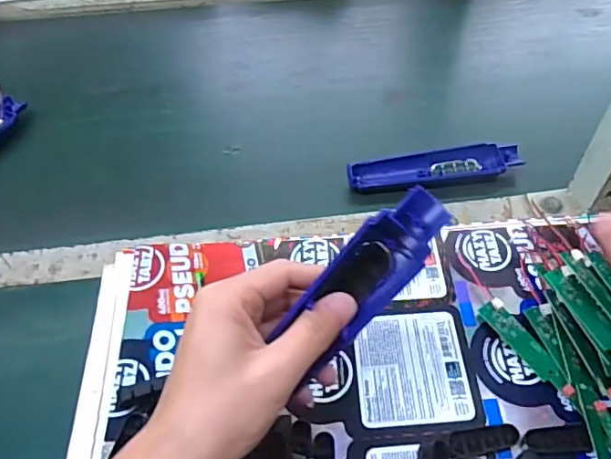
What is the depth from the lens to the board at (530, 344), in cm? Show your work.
Edge pixels: (483, 304), (573, 394)
Real span across the line of sight ≈ 9.5 cm
Span in pixels = √((573 - 483)² + (394 - 304)²) = 127 px
Focal length ≈ 530 px
Depth = focal length × real span / span in pixels = 530 × 9.5 / 127 = 39.6 cm
